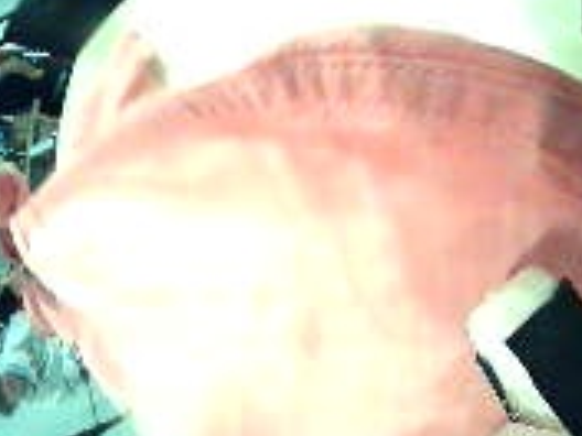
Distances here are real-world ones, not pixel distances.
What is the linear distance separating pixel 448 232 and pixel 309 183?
0.163 feet

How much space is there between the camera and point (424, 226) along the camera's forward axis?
0.235 feet

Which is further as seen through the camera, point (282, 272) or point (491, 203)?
point (282, 272)

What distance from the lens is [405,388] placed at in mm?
74

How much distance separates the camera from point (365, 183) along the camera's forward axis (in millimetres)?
80

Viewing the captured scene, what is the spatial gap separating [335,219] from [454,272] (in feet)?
0.145

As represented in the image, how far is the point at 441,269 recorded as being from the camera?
69mm

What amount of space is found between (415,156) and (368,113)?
21 mm

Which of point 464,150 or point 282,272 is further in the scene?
point 282,272

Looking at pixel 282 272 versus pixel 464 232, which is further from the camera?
pixel 282 272

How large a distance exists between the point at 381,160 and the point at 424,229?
2.6 centimetres

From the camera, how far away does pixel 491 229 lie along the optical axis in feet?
0.212

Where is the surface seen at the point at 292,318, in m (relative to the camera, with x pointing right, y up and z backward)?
(0.000, -0.039, -0.091)

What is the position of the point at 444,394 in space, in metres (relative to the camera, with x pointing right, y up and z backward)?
(0.057, -0.066, -0.067)

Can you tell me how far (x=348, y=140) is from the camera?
8.2 cm

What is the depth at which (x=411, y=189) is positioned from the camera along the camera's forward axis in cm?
7.4

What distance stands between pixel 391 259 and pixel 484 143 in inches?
1.96

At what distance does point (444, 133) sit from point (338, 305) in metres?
0.070

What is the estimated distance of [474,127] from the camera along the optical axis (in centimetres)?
6.7

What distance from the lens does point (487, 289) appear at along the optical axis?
64mm

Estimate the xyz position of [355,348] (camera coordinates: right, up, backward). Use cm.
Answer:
(2.3, -4.8, -8.1)
